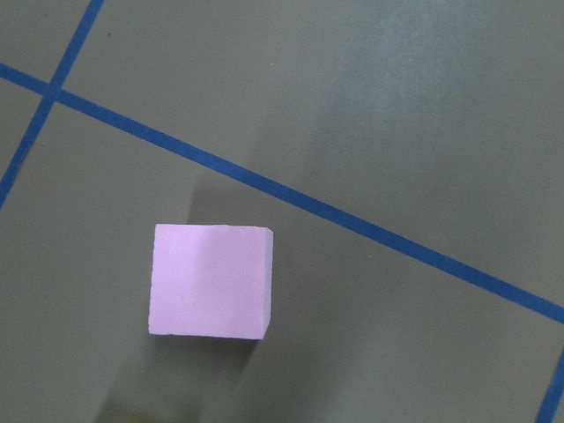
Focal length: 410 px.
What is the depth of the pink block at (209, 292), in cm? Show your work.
Physical size ≈ 5.9 cm
Edge pixels: (208, 335), (213, 226)
Apparent size = √((213 − 208)² + (335 − 226)²) = 109 px
Depth = focal length × physical size ÷ apparent size = 410 × 5.9 ÷ 109 = 22.2 cm
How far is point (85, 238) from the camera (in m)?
0.289
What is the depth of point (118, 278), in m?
0.286
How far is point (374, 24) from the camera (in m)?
0.291
